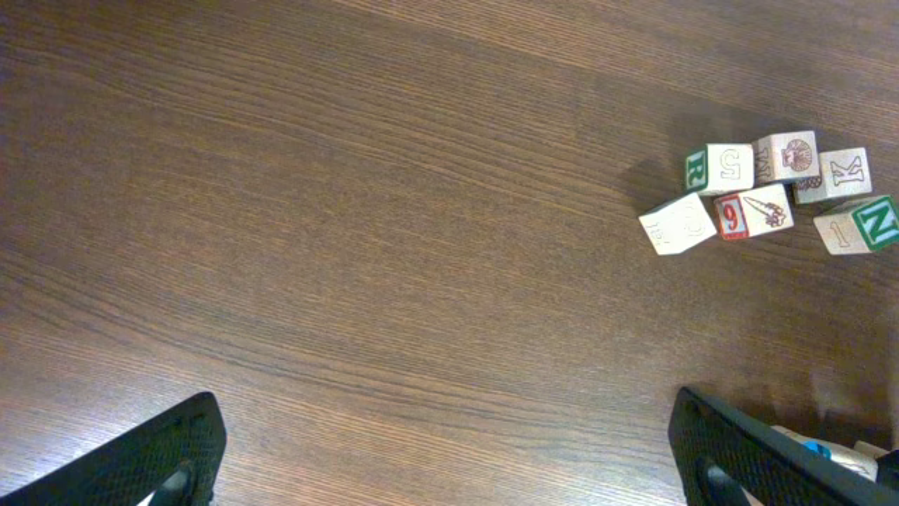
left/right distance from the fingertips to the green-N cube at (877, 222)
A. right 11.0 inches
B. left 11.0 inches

A

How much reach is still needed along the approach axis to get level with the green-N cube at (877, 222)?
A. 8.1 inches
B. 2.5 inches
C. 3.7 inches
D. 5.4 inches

A

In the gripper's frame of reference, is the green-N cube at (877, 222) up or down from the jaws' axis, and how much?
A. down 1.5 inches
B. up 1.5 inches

A

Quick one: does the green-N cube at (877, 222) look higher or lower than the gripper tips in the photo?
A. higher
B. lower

A

